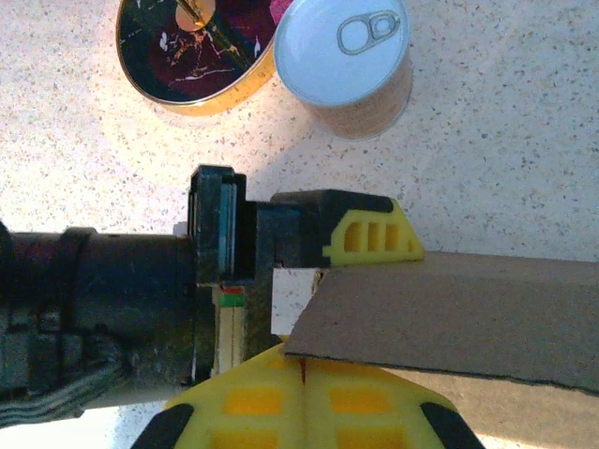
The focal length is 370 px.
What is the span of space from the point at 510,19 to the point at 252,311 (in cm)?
24.7

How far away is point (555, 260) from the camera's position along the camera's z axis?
0.203 metres

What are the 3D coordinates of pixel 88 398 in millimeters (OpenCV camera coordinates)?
(-51, 42, 87)

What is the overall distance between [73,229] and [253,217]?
0.058 metres

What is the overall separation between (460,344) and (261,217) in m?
0.060

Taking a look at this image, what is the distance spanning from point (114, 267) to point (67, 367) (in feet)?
0.091

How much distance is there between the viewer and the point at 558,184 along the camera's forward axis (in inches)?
8.42

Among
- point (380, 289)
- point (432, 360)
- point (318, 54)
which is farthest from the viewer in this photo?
point (318, 54)

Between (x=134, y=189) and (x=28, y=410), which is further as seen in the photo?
(x=134, y=189)

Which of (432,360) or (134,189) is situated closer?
(432,360)

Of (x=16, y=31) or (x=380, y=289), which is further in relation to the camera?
(x=16, y=31)

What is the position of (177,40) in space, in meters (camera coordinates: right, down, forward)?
(-0.095, -0.143, 0.285)

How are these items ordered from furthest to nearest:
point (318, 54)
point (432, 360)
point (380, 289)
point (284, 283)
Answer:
point (284, 283) > point (318, 54) > point (380, 289) > point (432, 360)

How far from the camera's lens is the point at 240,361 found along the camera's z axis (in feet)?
0.348

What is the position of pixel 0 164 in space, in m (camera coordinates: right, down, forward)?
(-0.302, -0.061, 0.368)

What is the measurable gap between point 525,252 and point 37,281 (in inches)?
9.30

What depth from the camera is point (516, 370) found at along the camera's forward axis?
69mm

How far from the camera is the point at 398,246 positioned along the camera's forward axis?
0.144 m

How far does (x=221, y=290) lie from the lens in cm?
10.7

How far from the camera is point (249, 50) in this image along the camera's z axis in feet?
0.865

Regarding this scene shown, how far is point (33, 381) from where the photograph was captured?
87 millimetres

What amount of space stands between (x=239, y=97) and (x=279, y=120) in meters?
0.036

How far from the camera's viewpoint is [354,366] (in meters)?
0.077
